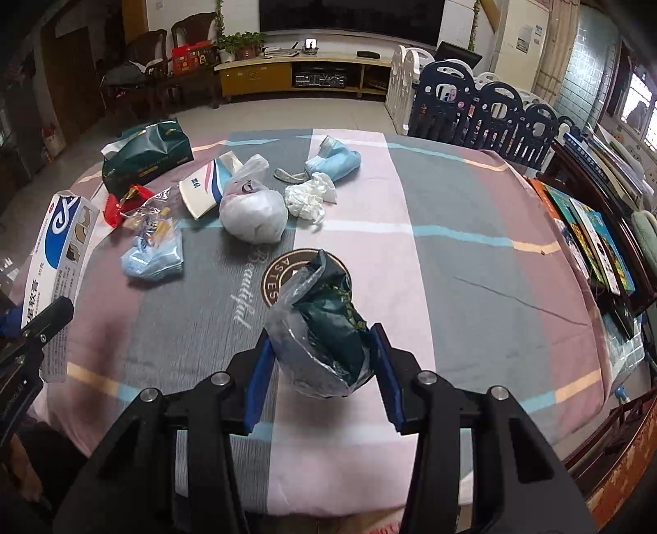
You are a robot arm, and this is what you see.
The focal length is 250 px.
Between the blue wrapper @ x=152, y=255 and the red wrapper @ x=123, y=201, which is further from where the shot was taken?
[a] the blue wrapper
[b] the red wrapper
=> [b] the red wrapper
Between the striped cloth @ x=452, y=267 and the play fence @ x=485, y=103, which is further from where the shot was taken?
[a] the play fence
[b] the striped cloth
=> [a] the play fence
Between the blue mask @ x=337, y=160 and the knotted white bag @ x=255, y=214, which is further from where the shot was taken?
[a] the blue mask
[b] the knotted white bag
=> [a] the blue mask
Between the dark green tissue pack @ x=144, y=156 and the surface at x=353, y=77, which is further from where the shot was taken?
[a] the dark green tissue pack @ x=144, y=156
[b] the surface at x=353, y=77
=> [b] the surface at x=353, y=77
Between the paper cup @ x=205, y=189 and the surface at x=162, y=296, which is further from where the shot was taken?
[a] the surface at x=162, y=296
[b] the paper cup @ x=205, y=189
=> [b] the paper cup @ x=205, y=189
Between the surface at x=510, y=231 and the surface at x=384, y=274, which is further from where the shot was taken?
[a] the surface at x=384, y=274
[b] the surface at x=510, y=231
=> [b] the surface at x=510, y=231
Of the two, the surface at x=432, y=218 and the surface at x=237, y=142, which one is farther back?
[a] the surface at x=237, y=142
[b] the surface at x=432, y=218
=> [a] the surface at x=237, y=142
please estimate depth for the surface at x=351, y=52
[a] 52.0 cm
[b] 95.3 cm
[c] 174.6 cm
[d] 28.4 cm
=> [c] 174.6 cm
